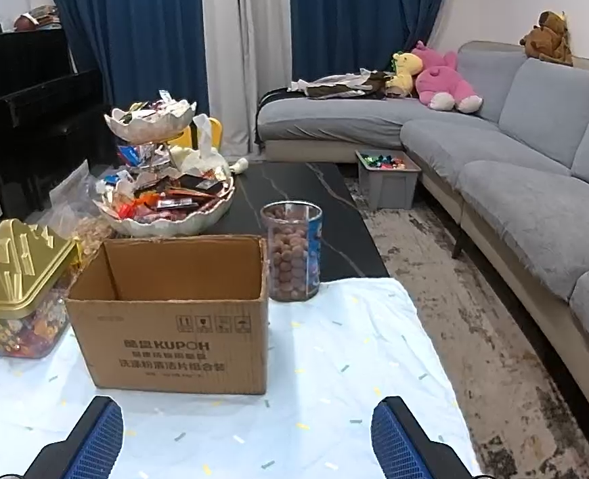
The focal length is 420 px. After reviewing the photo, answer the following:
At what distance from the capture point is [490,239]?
4.174ft

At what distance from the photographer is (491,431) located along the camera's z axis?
86.2 centimetres

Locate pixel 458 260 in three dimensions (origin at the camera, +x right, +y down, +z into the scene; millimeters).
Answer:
(656, 70, 1574)

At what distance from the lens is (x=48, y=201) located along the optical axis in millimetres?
2210

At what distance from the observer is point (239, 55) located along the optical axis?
255.4cm

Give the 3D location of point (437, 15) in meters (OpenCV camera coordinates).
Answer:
(1.054, -1.624, 2.578)

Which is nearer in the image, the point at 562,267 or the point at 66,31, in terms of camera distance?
the point at 562,267

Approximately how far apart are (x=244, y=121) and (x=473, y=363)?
7.168 ft

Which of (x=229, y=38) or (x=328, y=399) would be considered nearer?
(x=328, y=399)

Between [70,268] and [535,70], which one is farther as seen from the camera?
[535,70]

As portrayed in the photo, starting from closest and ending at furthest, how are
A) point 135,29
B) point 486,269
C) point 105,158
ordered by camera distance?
point 486,269, point 135,29, point 105,158

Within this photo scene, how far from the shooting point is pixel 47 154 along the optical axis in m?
1.966

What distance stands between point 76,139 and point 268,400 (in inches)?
83.44

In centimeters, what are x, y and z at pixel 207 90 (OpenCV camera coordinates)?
(-55.9, -101.2, 264.2)

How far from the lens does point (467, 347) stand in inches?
44.53

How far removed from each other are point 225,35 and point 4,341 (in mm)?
2483

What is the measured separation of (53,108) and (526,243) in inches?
88.11

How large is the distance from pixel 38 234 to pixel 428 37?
291.6cm

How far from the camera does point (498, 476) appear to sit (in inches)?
29.60

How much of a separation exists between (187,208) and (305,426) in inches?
18.76

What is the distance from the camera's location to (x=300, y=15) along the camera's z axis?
2553mm

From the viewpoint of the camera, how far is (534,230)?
96.8 cm

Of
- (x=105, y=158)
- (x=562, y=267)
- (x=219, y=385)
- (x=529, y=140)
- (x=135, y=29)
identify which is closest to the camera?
(x=219, y=385)
